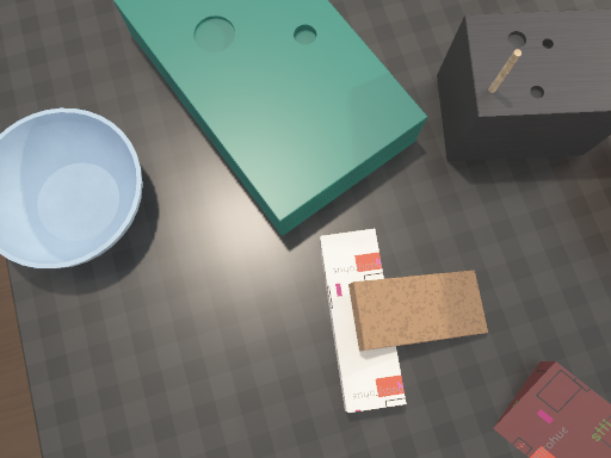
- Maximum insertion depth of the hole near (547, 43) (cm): 0.6
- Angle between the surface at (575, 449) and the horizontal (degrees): 24
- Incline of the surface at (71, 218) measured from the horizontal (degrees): 0
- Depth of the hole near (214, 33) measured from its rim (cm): 0.3
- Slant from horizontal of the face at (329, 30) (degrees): 0
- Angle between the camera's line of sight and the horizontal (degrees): 76
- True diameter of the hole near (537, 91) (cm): 0.9
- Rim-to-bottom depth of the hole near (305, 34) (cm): 0.6
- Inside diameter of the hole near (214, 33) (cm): 2.8
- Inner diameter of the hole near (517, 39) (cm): 1.2
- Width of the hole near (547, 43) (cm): 0.7
